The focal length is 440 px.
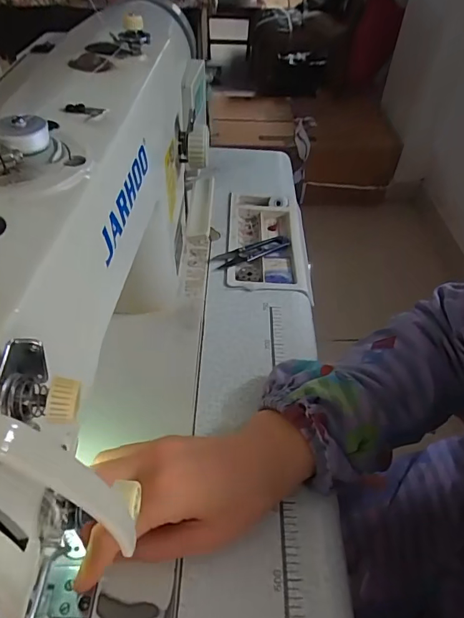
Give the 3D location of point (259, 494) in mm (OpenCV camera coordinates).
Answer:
(18, 121, 289)

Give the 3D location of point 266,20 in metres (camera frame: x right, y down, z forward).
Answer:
(0.152, -1.263, 1.937)

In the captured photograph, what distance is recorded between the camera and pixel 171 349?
43.2 cm

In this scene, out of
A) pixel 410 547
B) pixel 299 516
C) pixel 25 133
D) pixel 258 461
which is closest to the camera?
pixel 25 133

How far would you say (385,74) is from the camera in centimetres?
192.0

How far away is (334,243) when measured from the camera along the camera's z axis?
6.492 feet

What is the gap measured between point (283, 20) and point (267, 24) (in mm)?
72

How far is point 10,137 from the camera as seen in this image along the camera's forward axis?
0.688 feet

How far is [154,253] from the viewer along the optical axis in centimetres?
46.1

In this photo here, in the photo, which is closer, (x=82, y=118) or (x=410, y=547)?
(x=82, y=118)

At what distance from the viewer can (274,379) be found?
0.370 meters

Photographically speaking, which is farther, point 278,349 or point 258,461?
point 278,349

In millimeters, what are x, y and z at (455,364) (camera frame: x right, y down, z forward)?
(187, 46, 370)

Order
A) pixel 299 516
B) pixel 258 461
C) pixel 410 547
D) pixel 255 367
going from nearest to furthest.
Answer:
pixel 258 461, pixel 299 516, pixel 255 367, pixel 410 547

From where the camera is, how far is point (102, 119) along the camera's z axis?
0.261m

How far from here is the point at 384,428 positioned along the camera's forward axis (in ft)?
1.100

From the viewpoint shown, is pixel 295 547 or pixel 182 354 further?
pixel 182 354

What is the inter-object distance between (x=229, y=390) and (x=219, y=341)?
56mm

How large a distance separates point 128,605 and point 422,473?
0.358m

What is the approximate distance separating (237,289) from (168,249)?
0.086 metres

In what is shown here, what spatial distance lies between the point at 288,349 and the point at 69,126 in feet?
0.899

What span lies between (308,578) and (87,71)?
38.1 cm

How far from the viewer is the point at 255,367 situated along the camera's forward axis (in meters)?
0.413
